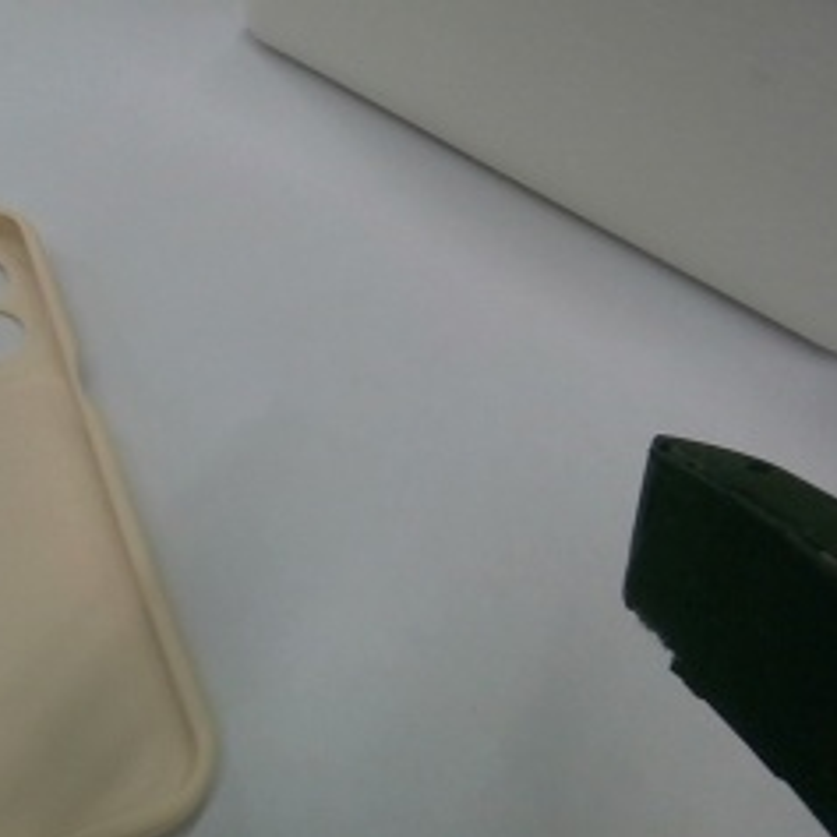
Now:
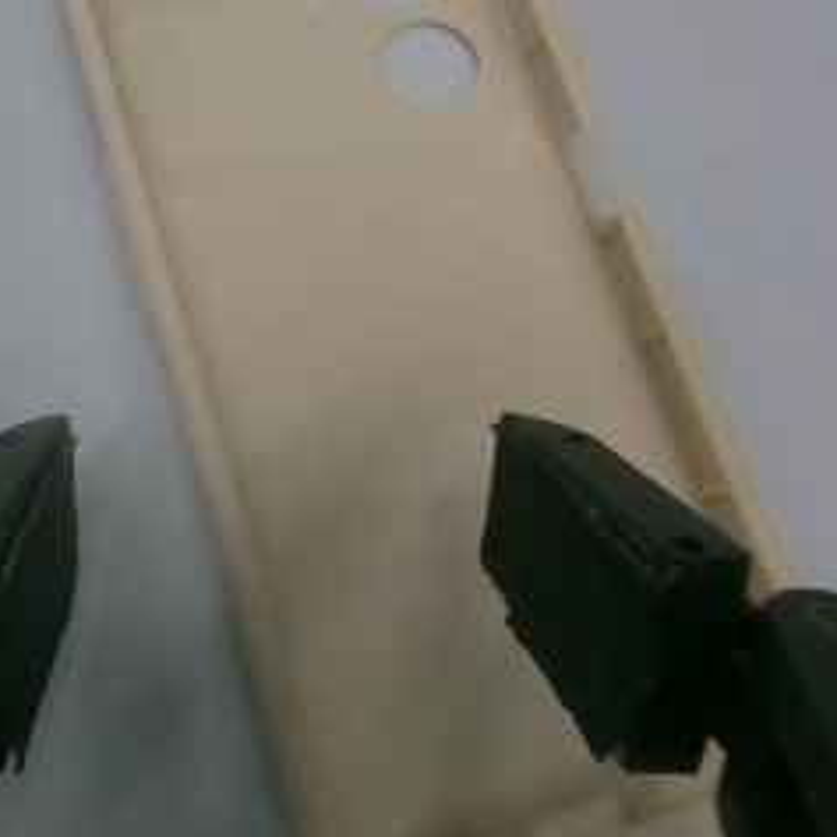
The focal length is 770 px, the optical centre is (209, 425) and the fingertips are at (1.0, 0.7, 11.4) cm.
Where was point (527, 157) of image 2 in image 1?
[49, 391]
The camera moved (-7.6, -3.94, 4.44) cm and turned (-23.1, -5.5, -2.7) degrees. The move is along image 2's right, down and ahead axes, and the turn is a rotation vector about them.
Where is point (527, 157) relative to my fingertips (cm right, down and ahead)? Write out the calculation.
Match in image 1: (49, 391)
Lens distortion: small
Corrected for the turn = (49, 391) rotated by (23.1, 5.5, 2.7) degrees = (122, 52)
Shift in x = 122 - 527 = -405 px
Pixels from centre = 122 - 209 = -87 px
Depth = (focal length * move right - pixels from centre * move ahead) / shift = (770 * (-7.6) - (-87) * 4.44) / (-405) = (-5852 - (-386.28)) / (-405) = -5465.72 / (-405) = 13.5 cm
Right of the camera = (x - centre x) * depth / focal length = (527 - 209) * 13.5 / 770 = 5.6 cm
Down from the camera = (y - centre y) * depth / focal length = (157 - 425) * 13.5 / 770 = -4.7 cm
From the fingertips = (right, down, depth) - fingertips = (5.6, -4.7, 13.5) - (1.0, 0.7, 11.4) = (4.6, -5.4, 2.1) cm
Would the fingertips close on that exact spot? no
